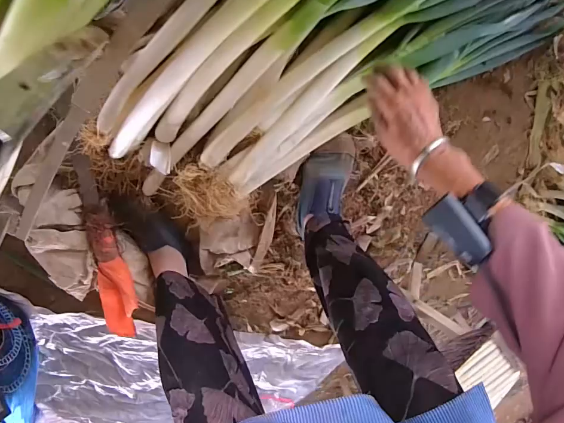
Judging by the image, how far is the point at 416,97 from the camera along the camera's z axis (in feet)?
1.24

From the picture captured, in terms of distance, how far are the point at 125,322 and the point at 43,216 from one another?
239 millimetres

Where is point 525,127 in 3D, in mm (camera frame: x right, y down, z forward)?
(646, -214, 798)

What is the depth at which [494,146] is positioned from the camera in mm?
792

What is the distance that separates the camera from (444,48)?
51.6 cm

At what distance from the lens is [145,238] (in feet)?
2.00

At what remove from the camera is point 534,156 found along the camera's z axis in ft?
2.78

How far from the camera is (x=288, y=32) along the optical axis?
396 millimetres

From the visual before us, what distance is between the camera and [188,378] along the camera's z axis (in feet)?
1.45

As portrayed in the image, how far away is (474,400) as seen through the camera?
1.020ft

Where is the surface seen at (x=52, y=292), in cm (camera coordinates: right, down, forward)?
(-52.2, 19.2, 70.7)

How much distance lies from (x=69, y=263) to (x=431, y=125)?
0.58 meters

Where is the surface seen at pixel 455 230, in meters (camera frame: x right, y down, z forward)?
(0.156, 0.018, 0.304)

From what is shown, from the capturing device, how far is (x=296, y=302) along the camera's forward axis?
938mm
